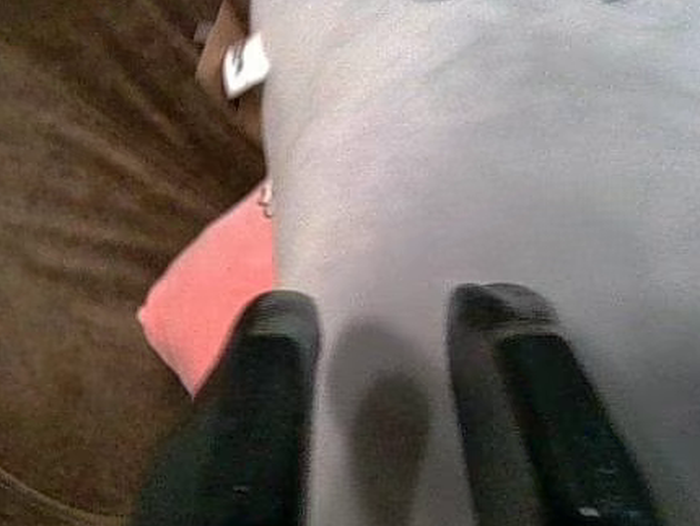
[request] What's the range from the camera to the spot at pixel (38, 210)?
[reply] The depth is 50.3 centimeters.
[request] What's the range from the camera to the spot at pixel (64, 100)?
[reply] The depth is 52.0 centimeters.
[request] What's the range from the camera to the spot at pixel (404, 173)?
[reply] The depth is 14.5 centimeters.
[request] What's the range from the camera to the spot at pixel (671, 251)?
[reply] The depth is 12.2 centimeters.
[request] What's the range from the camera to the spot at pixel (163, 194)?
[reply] The depth is 56.4 centimeters.
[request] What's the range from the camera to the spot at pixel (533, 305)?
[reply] The depth is 9.2 centimeters.
